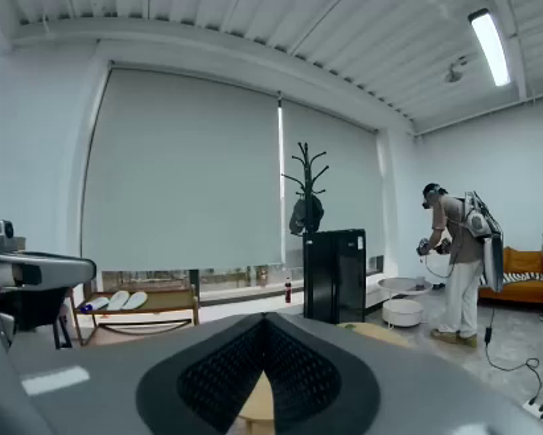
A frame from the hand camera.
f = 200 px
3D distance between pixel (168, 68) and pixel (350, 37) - 1.77 metres
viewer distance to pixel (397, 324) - 1.71 metres
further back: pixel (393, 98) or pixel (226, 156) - pixel (393, 98)
